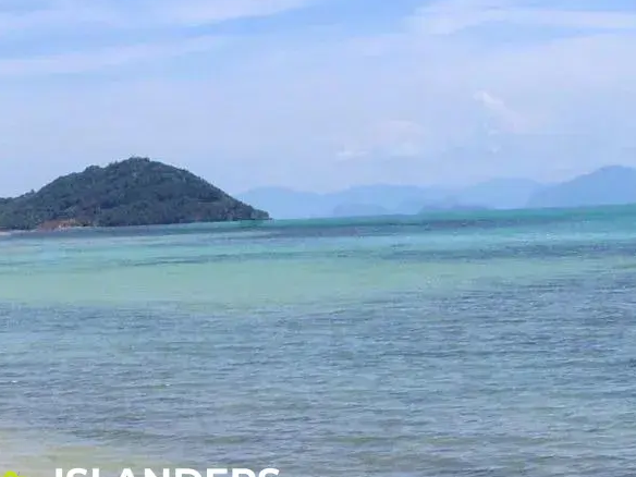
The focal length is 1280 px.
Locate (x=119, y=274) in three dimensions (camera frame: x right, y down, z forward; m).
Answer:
(-9.33, 1.75, 60.05)

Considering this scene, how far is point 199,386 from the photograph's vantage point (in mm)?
19187

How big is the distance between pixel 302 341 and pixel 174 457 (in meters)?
12.5

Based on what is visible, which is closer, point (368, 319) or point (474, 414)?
point (474, 414)

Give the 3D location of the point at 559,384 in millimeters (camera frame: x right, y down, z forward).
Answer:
(3363, 2051, 19177)

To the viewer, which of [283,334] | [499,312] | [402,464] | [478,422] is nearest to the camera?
[402,464]

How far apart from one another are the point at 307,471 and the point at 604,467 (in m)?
2.90

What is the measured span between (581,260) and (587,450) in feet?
154

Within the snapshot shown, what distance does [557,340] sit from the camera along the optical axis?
25.3 metres

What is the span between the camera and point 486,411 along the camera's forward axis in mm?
16733

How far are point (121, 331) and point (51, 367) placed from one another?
7097mm

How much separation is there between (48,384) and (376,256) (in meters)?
55.7

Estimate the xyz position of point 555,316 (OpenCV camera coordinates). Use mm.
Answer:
(5353, 1736, 30758)

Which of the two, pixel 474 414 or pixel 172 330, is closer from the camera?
pixel 474 414

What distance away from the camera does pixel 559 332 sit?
26884 mm

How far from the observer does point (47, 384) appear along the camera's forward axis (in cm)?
1939

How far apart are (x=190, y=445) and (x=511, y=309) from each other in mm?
19937

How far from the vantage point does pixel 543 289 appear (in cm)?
4104

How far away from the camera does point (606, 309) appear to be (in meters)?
32.5

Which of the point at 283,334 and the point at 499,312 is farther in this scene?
the point at 499,312

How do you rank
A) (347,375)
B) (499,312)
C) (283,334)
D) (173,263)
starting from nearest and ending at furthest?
(347,375) < (283,334) < (499,312) < (173,263)

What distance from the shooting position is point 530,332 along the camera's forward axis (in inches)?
1064

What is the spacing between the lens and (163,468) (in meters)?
12.8
